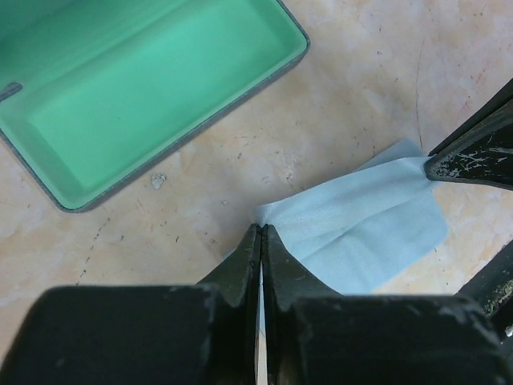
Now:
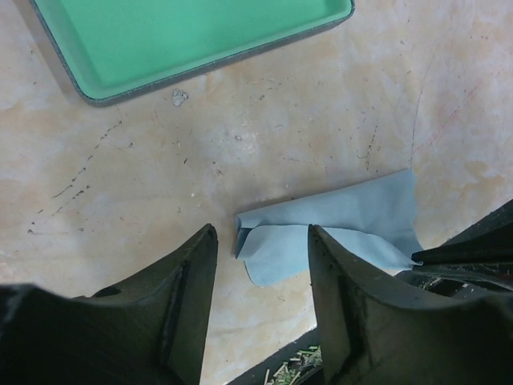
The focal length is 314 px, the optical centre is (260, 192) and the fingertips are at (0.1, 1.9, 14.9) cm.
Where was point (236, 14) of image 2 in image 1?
[195, 87]
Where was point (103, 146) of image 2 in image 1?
[98, 245]
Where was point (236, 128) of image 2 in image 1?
[220, 194]
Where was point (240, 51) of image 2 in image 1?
[200, 122]
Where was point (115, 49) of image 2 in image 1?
[90, 155]
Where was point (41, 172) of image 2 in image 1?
[47, 283]
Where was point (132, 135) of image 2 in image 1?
[122, 228]
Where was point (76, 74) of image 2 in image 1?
[54, 192]
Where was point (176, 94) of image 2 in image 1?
[154, 178]
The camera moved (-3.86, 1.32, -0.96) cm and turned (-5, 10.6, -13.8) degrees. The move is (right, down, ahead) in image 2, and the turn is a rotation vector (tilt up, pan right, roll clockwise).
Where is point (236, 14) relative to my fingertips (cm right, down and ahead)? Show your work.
In image 1: (195, 87)
Lens distortion: small
Without the rotation = (195, 87) rotated by (5, -10.6, 13.8) degrees = (162, 28)
Disparity in x = 162 - 236 = -74 px
Pixels from centre = 162 - 260 = -98 px
Depth = (focal length · move right - pixels from centre · move ahead) / disparity = (314 · (-3.86) - (-98) · (-0.96)) / (-74) = (-1212.04 - 94.08) / (-74) = -1306.12 / (-74) = 17.7 cm
Right of the camera = (x - centre x) · depth / focal length = (236 - 260) · 17.7 / 314 = -1.4 cm
Down from the camera = (y - centre y) · depth / focal length = (14 - 192) · 17.7 / 314 = -10.0 cm
Offset = (right, down, depth) - fingertips = (-1.4, -10.0, 17.7) - (0.1, 1.9, 14.9) = (-1.5, -11.9, 2.8) cm
Between the fingers? no
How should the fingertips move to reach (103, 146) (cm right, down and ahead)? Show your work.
In image 1: (98, 245)
Lens distortion: small
Without the rotation = (98, 245) rotated by (5, -10.6, 13.8) degrees = (11, 170)
Disparity in x = 11 - 103 = -92 px
Pixels from centre = 11 - 260 = -249 px
Depth = (focal length · move right - pixels from centre · move ahead) / disparity = (314 · (-3.86) - (-249) · (-0.96)) / (-92) = (-1212.04 - 239.04) / (-92) = -1451.08 / (-92) = 15.8 cm
Right of the camera = (x - centre x) · depth / focal length = (103 - 260) · 15.8 / 314 = -7.9 cm
Down from the camera = (y - centre y) · depth / focal length = (146 - 192) · 15.8 / 314 = -2.3 cm
Offset = (right, down, depth) - fingertips = (-7.9, -2.3, 15.8) - (0.1, 1.9, 14.9) = (-8.0, -4.2, 0.9) cm
Between the fingers? no
